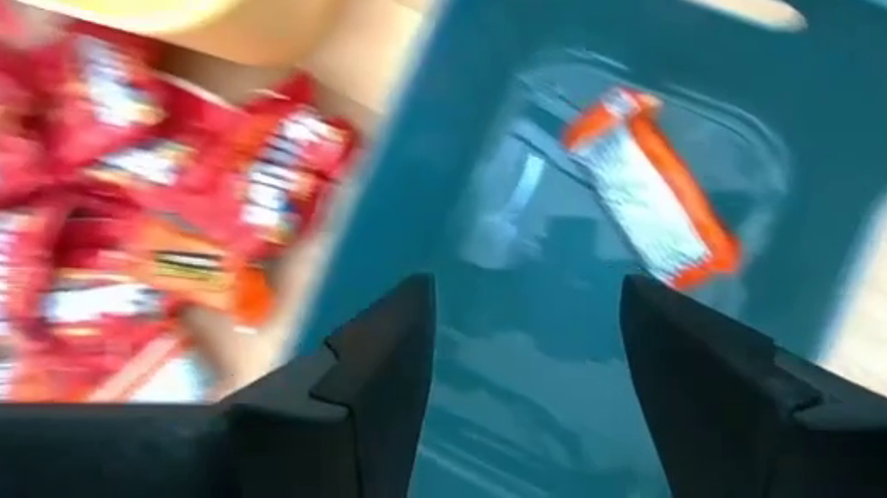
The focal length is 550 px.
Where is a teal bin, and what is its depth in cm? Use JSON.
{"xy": [884, 92], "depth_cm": 15.7}
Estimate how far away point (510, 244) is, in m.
0.224
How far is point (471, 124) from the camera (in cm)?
20.6
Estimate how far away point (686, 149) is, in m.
0.215
